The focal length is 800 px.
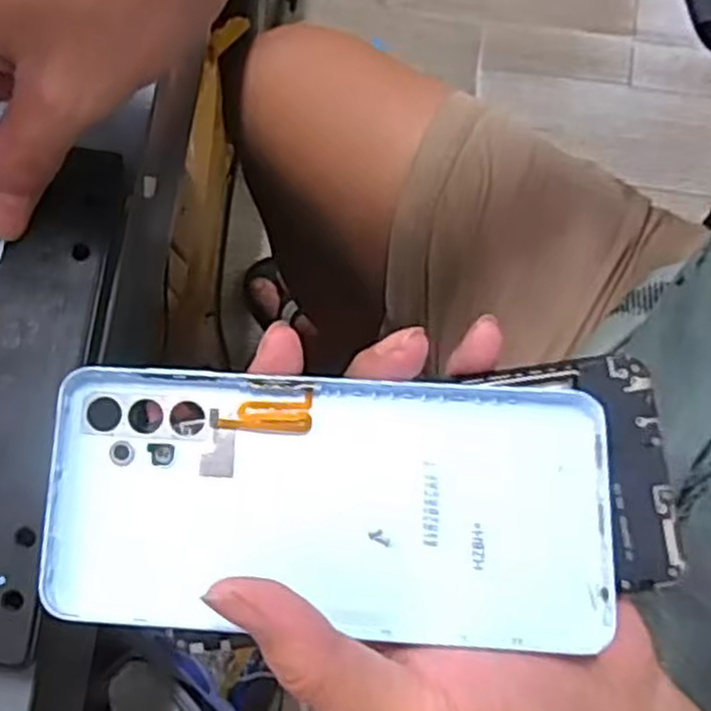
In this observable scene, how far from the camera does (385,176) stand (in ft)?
1.913

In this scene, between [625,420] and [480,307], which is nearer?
[625,420]

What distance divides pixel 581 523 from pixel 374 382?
0.074 m

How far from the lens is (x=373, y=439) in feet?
0.824

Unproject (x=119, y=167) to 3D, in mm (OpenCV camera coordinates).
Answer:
(-87, -68, 283)

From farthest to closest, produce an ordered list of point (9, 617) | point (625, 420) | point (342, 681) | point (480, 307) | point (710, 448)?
point (480, 307) → point (710, 448) → point (625, 420) → point (9, 617) → point (342, 681)

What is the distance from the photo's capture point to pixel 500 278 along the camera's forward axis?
53.6 centimetres

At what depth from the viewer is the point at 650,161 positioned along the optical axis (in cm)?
115.6

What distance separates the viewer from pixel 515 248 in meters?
0.535

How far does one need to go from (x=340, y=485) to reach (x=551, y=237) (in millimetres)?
336

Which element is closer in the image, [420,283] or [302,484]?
[302,484]

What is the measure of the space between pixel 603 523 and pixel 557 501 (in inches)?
0.54

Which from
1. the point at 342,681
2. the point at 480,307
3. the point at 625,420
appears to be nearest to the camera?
the point at 342,681

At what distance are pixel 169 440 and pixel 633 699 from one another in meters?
0.157

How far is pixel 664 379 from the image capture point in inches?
15.12

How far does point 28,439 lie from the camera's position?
0.249 metres

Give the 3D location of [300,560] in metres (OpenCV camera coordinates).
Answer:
(-0.017, 0.061, 0.238)

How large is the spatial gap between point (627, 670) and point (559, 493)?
5.5 centimetres

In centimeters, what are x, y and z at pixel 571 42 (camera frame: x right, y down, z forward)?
(28.7, -43.4, 121.5)

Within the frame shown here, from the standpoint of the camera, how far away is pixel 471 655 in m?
0.231

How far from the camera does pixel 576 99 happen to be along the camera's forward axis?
3.866 ft

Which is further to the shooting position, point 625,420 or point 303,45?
point 303,45

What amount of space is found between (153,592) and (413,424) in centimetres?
9.4
